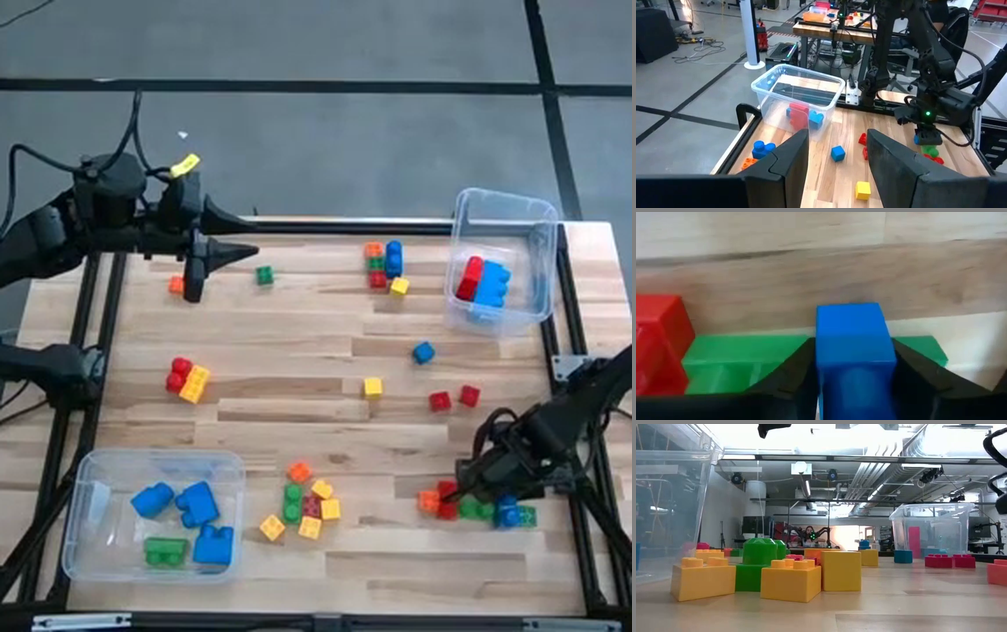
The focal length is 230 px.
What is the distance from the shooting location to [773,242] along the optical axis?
0.095 meters

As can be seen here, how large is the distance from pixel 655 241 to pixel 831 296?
7.8 centimetres

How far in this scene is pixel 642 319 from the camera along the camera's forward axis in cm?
9.4

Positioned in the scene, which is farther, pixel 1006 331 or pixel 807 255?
pixel 1006 331

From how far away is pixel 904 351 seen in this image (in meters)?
0.087

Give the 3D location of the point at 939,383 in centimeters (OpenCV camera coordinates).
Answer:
(3.3, 1.9, 6.2)

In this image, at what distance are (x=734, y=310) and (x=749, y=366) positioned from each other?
0.097 feet

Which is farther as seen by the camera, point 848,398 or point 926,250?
point 926,250

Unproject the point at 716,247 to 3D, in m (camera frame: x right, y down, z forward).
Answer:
(-0.044, -0.029, 0.096)

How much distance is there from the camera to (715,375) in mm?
105

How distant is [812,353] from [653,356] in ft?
0.218

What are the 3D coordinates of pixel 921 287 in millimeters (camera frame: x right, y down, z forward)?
(51, -14, 112)

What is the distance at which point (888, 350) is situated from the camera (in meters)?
0.084

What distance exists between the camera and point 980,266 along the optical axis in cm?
10.5

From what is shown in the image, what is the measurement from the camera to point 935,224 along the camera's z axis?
0.092 m

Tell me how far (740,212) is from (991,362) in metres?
0.181

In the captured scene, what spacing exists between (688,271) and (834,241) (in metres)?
0.066

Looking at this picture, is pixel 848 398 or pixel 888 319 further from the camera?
pixel 888 319

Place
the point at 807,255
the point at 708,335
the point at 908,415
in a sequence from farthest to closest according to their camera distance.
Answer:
the point at 708,335 > the point at 807,255 > the point at 908,415

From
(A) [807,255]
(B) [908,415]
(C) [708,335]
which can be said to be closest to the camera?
(B) [908,415]

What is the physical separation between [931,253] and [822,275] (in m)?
0.052

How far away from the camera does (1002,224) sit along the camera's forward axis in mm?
93

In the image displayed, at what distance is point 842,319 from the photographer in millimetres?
99
